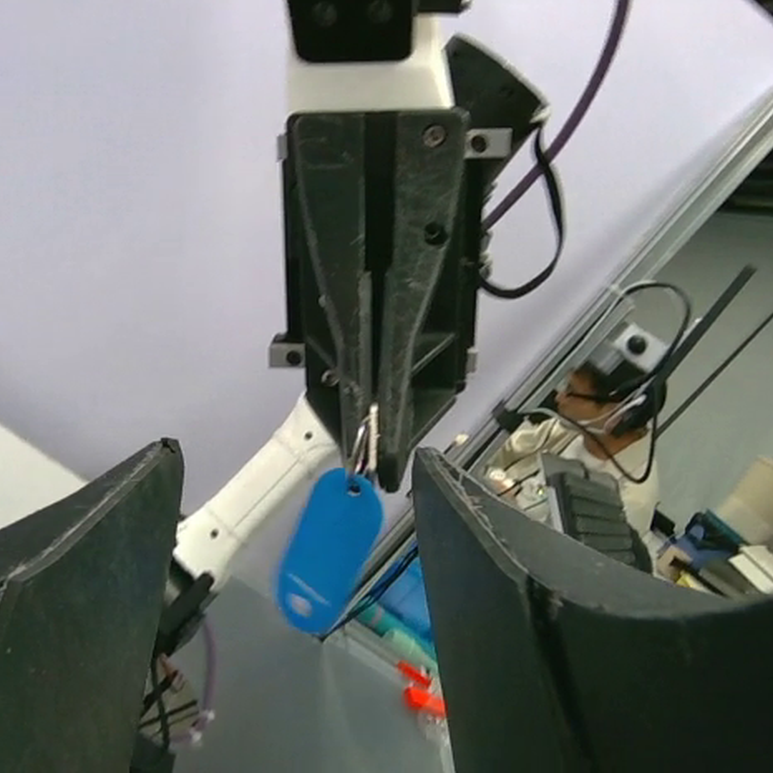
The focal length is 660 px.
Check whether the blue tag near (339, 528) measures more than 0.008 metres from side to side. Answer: Yes.
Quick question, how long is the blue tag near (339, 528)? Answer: Roughly 0.041 metres.
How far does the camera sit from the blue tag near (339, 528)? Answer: Roughly 0.166 metres.
